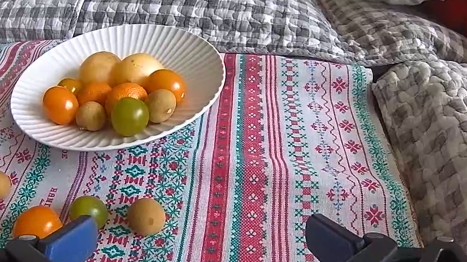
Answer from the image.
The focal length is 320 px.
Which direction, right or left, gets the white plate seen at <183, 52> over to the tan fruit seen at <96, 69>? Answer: left
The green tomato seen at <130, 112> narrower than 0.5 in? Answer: no
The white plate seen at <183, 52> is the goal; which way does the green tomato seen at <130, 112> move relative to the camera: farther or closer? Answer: farther
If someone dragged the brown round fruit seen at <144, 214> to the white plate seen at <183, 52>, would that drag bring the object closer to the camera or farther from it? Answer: farther
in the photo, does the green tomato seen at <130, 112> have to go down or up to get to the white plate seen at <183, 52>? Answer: up
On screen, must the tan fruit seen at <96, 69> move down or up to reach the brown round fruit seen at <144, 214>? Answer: down
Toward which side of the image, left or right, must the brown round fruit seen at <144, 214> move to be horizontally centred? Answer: right
